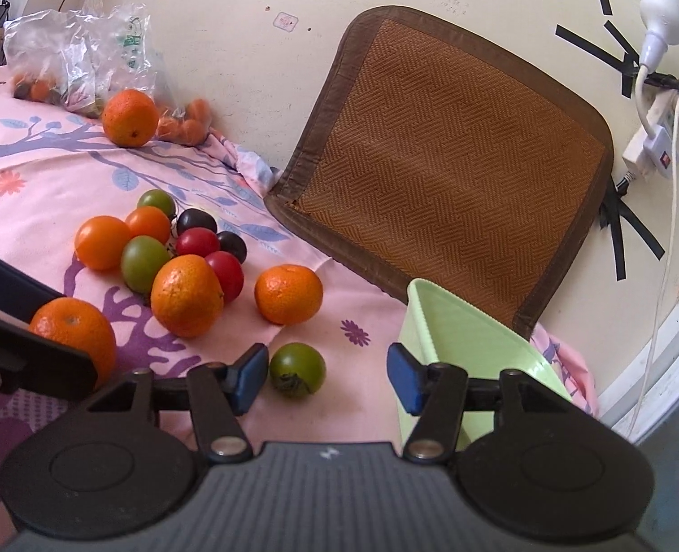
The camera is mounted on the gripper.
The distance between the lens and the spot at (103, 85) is 0.301 meters.
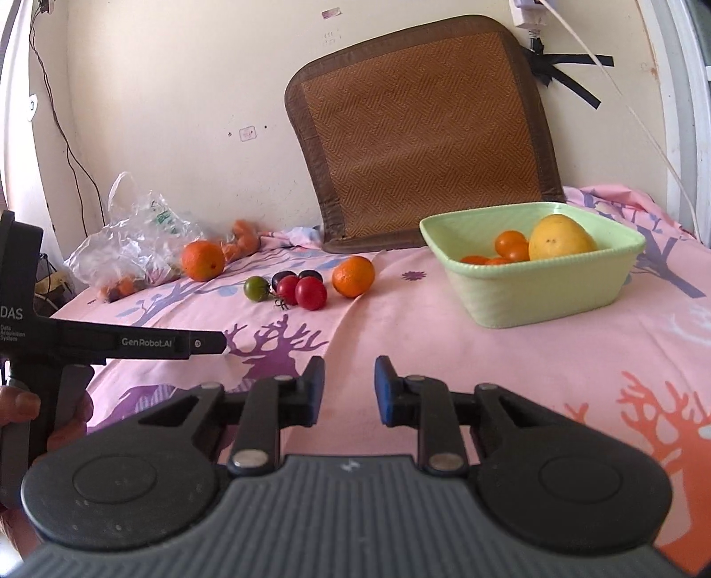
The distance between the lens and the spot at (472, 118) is 0.415 meters.
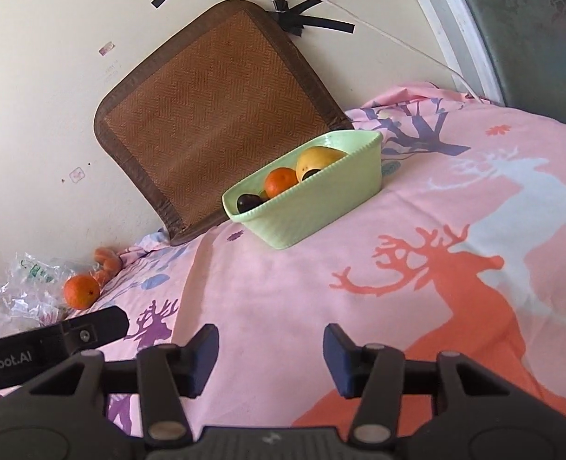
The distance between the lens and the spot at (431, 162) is 0.337 meters.
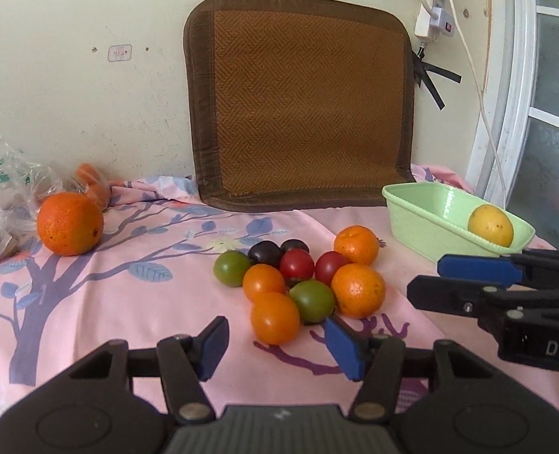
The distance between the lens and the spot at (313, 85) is 0.416 meters.
